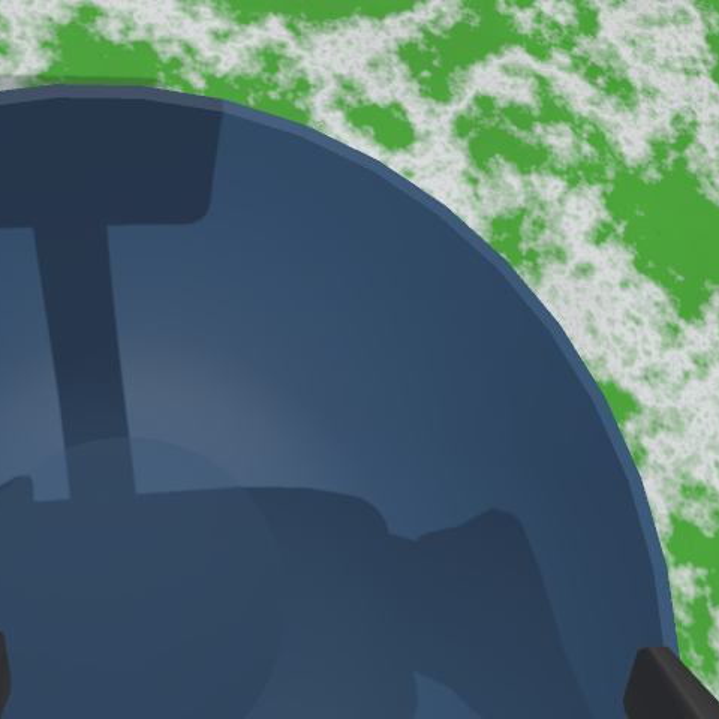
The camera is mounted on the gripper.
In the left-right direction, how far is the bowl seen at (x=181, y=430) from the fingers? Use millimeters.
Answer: Roughly 30 mm to the left for the bowl seen at (x=181, y=430).
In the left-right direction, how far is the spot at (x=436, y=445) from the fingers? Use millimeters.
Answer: Roughly 31 mm to the right for the spot at (x=436, y=445).
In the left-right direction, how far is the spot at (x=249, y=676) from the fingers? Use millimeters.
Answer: Roughly 12 mm to the left for the spot at (x=249, y=676).
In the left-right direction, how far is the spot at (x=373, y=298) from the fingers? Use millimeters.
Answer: Roughly 16 mm to the right for the spot at (x=373, y=298).
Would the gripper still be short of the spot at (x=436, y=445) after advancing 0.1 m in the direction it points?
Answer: no
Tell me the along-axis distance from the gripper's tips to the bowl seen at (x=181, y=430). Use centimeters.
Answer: Roughly 7.6 cm.
